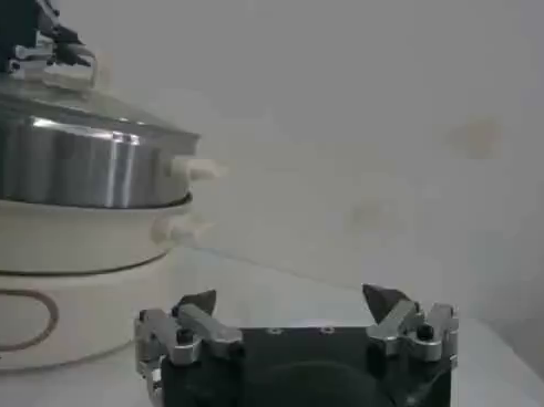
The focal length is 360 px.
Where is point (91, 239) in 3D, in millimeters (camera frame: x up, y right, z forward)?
(-30, -149, 298)

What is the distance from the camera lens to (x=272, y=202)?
0.69m

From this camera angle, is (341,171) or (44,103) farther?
(341,171)

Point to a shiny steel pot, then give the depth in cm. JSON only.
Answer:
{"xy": [41, 167], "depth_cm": 26.5}

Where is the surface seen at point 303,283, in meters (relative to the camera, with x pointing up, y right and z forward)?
(-0.145, 0.056, 0.652)

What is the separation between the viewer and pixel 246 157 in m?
0.68

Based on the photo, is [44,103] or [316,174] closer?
[44,103]

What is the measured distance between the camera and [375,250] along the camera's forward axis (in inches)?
26.50

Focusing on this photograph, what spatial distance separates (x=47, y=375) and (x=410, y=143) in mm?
607

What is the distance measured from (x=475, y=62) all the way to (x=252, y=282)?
0.53 metres

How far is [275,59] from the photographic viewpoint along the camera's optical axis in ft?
2.14

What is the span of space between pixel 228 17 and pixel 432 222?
1.722ft

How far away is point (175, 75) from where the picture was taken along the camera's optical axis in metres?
0.68

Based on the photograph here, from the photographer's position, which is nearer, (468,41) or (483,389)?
(483,389)

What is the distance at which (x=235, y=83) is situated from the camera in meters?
0.67

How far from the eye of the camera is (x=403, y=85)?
628 millimetres

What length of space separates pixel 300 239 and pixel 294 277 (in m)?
0.07

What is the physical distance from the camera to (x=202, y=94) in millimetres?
677
